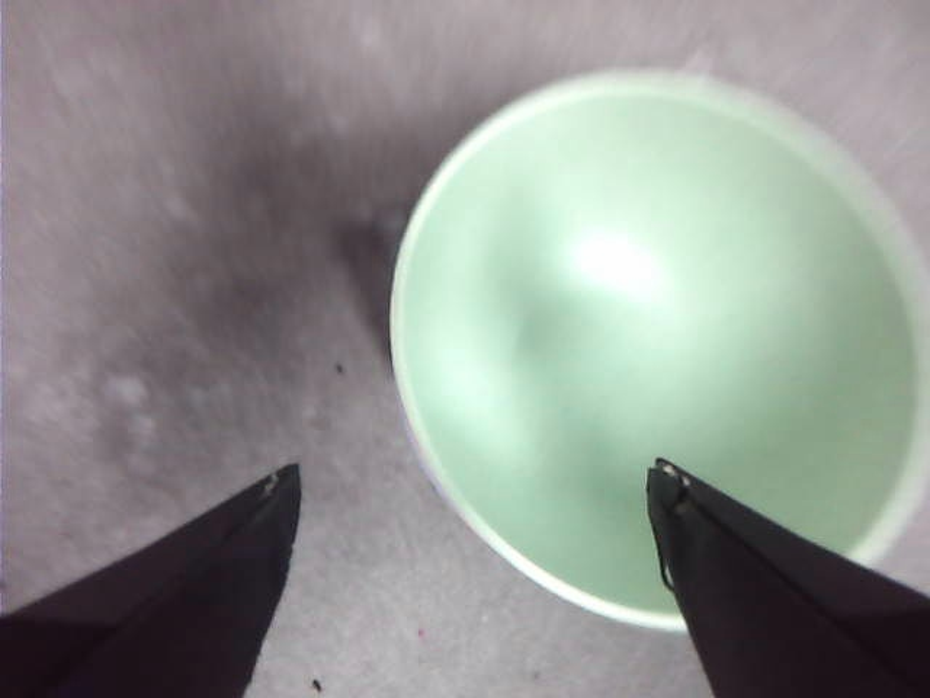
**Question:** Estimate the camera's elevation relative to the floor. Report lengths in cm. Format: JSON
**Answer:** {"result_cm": 27.6}

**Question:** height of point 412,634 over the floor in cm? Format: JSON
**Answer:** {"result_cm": 0.0}

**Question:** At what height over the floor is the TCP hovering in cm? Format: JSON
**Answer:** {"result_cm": 14.1}

